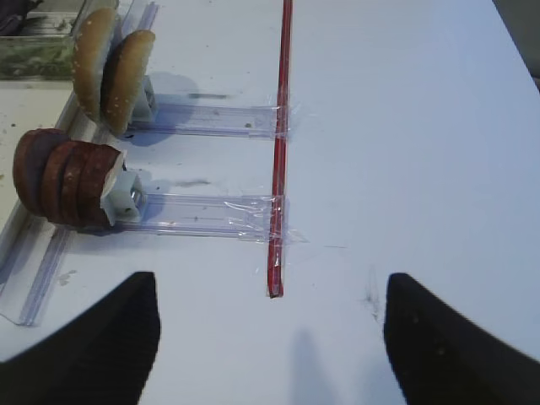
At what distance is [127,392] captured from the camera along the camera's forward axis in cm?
9.8

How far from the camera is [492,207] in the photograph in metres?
0.346

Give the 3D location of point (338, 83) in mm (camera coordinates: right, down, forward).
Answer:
(70, -113, 437)

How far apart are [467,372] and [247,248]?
0.252m

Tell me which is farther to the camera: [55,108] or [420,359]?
[55,108]

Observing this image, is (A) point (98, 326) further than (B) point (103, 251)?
No

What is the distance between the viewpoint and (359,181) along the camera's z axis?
36.0 centimetres

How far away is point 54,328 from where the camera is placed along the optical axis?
0.282 meters

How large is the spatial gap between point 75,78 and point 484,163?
35.1 centimetres

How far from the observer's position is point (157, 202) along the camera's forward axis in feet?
1.127

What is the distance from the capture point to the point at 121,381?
0.311 ft

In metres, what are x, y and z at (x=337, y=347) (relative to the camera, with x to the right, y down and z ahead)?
(0.043, 0.105, 0.277)

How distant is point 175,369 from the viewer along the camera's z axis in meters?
0.267

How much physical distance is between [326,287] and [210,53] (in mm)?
296

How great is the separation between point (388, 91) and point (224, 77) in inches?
6.79

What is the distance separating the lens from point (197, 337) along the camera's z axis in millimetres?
279

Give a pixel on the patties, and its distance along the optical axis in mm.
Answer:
[63, 177], 285 mm

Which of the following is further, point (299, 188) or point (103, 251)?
point (299, 188)
